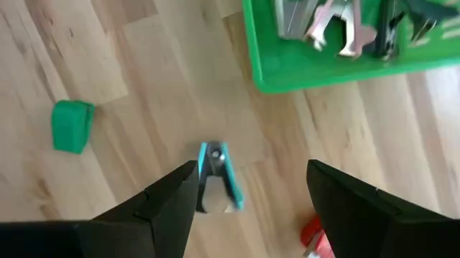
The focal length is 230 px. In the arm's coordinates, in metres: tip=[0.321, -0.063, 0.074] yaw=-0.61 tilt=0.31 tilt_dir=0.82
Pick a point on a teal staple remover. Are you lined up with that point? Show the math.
Teal staple remover: pixel (218, 175)
Spot straight below the gripper: (241, 145)
Offset right in the picture ≈ -0.019 m
Offset up in the picture ≈ -0.022 m
Picture right, in the arm's axes = (cos(yaw), sin(yaw)) = (cos(-0.61), sin(-0.61)) = (0.820, -0.573)
Picture up, in the arm's axes = (-sin(yaw), cos(yaw)) = (0.573, 0.820)
Move = offset right * picture right + offset up * picture up = -0.019 * (0.820, -0.573) + (-0.022) * (0.573, 0.820) = (-0.028, -0.007) m
Target = tip + move = (0.321, -0.063) + (-0.028, -0.007) = (0.293, -0.070) m
Distance to move = sqrt((-0.028)^2 + (-0.007)^2) = 0.029 m
Lined up (within 0.02 m)? 0.029 >= 0.02, so no
